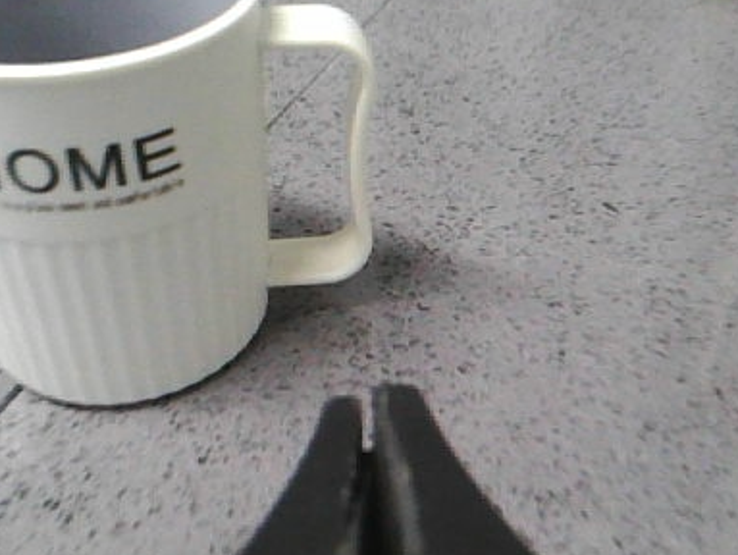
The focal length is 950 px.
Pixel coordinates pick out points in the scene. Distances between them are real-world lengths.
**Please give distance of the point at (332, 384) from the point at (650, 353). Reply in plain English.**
Looks like 0.08 metres.

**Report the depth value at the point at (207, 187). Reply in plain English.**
Approximately 0.20 metres.

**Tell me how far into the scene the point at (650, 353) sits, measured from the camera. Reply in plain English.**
Approximately 0.25 metres.

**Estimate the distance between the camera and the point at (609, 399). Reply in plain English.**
It's 0.24 metres away.

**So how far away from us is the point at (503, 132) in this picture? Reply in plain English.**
The camera is 0.34 metres from the point at (503, 132).

